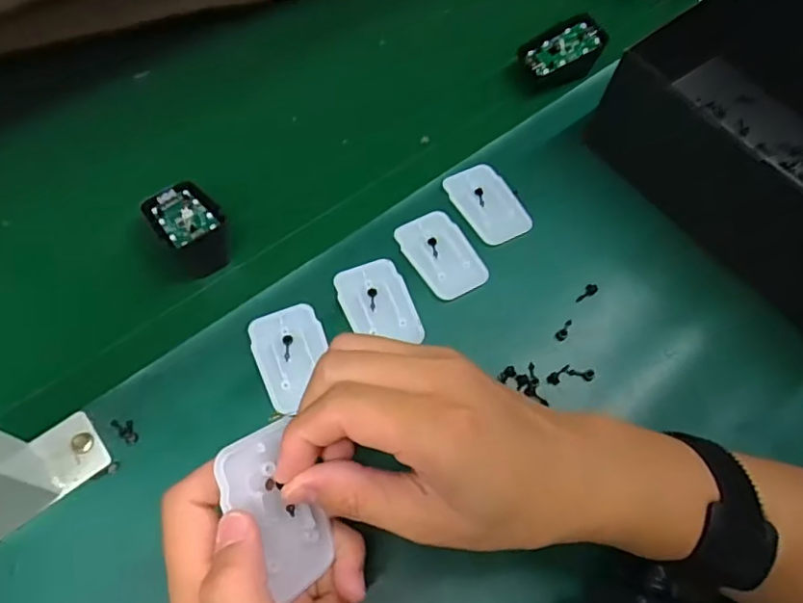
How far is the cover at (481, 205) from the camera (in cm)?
42.5
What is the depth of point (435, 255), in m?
0.399
